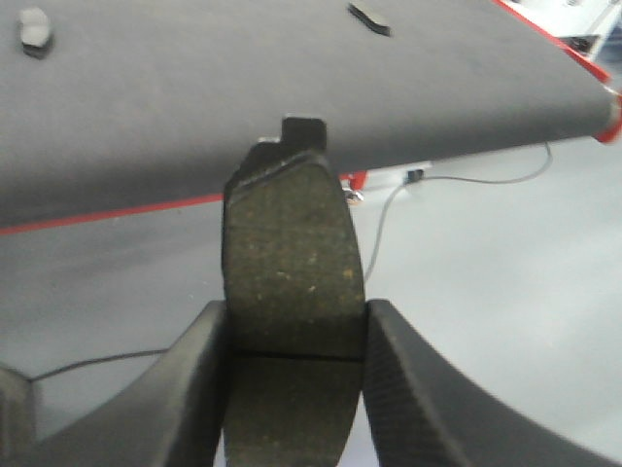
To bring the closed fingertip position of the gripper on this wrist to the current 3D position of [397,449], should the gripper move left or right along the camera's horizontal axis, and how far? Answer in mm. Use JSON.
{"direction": "right", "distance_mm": 19}

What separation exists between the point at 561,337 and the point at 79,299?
139.8 centimetres

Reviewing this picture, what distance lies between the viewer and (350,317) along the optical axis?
11.4 cm

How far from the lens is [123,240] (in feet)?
4.198

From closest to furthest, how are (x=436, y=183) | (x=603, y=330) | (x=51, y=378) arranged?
(x=51, y=378)
(x=603, y=330)
(x=436, y=183)

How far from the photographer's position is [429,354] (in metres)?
0.093

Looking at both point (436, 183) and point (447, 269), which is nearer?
point (447, 269)

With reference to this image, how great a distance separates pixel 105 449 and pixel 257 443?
0.213 ft

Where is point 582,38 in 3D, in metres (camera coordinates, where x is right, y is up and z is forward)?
(1.167, 0.717, 1.972)

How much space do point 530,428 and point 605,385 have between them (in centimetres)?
164.4

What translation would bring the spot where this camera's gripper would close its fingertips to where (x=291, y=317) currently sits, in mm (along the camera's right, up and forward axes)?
(-2, 5, -6)

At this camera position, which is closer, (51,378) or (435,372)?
(435,372)

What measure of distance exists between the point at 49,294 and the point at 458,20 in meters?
1.062

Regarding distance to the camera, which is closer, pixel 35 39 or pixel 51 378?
pixel 35 39

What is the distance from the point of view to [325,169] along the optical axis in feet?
0.372

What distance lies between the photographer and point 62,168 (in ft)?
1.587

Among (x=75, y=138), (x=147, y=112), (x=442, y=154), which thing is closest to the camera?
(x=75, y=138)

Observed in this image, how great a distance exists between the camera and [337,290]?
4.47 inches

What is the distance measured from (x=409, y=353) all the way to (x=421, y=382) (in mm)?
10

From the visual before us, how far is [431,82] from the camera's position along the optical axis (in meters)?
0.706

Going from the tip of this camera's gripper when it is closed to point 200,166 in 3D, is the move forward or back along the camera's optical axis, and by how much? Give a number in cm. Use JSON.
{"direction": "forward", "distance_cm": 41.8}

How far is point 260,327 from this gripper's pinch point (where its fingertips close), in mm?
11

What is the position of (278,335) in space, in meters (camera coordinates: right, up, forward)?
(-0.005, -0.029, 0.115)

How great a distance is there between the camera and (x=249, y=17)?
761mm

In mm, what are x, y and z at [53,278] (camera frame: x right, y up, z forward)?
(-587, -157, 1165)

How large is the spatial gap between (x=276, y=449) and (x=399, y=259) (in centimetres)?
156.5

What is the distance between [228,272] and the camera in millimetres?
113
